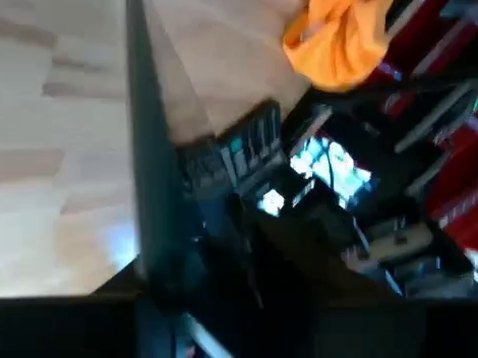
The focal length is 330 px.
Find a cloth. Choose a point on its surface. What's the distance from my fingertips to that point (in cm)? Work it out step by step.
Where the fingertips would meet: at (231, 231), depth ≈ 10.9 cm
Cloth: at (335, 41), depth ≈ 33.8 cm
Forward = object depth - fingertip depth = 33.8 - 10.9 = 22.9 cm
Right of the fingertips ≈ 13.0 cm
Down from the fingertips ≈ -15.7 cm
Straight-line distance = √(forward² + right² + down²) = √(22.9² + 13.0² + (-15.7)²) = 30.7 cm
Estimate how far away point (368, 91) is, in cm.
44.7
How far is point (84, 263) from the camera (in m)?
0.424
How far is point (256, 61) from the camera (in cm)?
35.3
